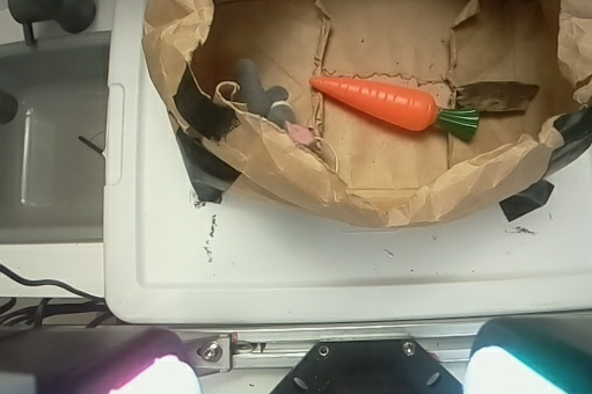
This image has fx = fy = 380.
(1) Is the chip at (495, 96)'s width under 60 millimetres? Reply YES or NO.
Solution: YES
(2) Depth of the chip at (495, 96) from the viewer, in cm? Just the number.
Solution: 27.5
